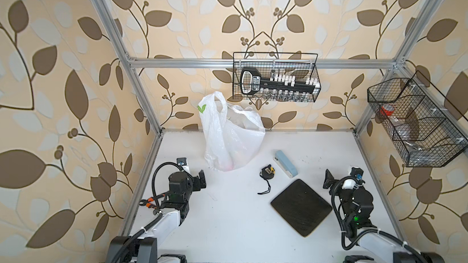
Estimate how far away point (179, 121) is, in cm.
120.9
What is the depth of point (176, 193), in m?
0.682
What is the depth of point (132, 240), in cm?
46.0
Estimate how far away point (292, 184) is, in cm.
98.3
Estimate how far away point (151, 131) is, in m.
1.214
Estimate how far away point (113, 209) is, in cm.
87.6
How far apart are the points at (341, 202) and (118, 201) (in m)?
0.903
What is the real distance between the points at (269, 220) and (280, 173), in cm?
25.2
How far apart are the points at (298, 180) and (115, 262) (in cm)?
77.9
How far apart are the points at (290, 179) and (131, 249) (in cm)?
73.3
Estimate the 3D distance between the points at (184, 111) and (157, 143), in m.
0.251
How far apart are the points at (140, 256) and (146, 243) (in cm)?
2.6
